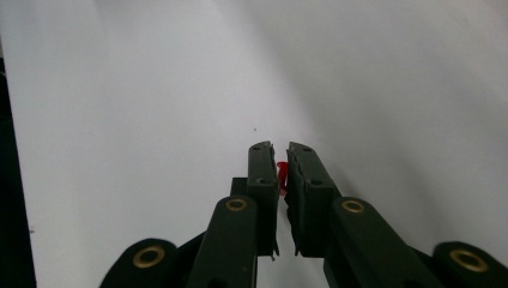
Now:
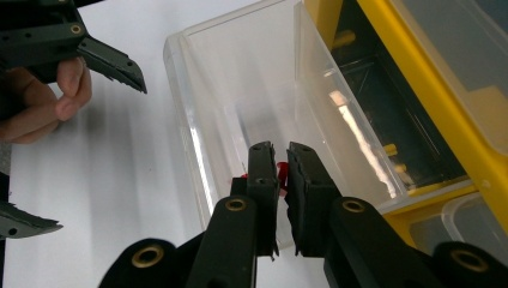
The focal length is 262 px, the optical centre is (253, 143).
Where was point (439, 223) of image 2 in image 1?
out of view
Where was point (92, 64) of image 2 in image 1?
moved
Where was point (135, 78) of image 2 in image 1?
moved
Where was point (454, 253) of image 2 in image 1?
on the gripper
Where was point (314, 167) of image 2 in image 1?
on the gripper
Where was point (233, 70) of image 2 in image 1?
out of view
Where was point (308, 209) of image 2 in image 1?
on the gripper
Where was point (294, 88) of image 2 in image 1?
out of view
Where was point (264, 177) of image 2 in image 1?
on the gripper
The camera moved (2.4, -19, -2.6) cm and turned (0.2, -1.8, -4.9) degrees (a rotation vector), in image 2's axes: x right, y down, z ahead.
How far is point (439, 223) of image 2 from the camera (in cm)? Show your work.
Same point in image 1: out of view, so can't triangulate
Depth by eye ≈ 13.9 cm
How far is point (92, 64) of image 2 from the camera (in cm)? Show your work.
Same point in image 1: it moved, so can't triangulate
Depth by eye ≈ 16.2 cm
